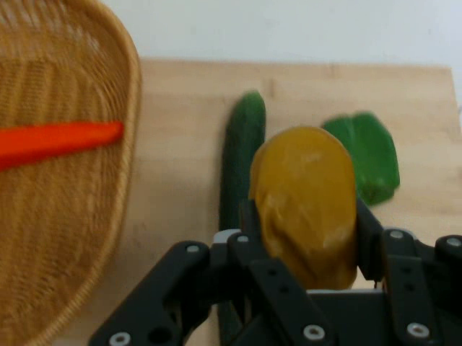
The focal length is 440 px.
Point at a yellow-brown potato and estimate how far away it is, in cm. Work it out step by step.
Pixel: (306, 201)
Edges: (257, 207), (356, 207)
Apparent size = 356 - 257 = 99 px
True size ≈ 3.9 cm
Distance from the camera = focal length × true size / apparent size = 440 × 3.9 / 99 = 17.3 cm
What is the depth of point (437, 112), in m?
0.438
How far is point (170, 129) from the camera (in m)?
0.430
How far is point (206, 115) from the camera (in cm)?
43.6
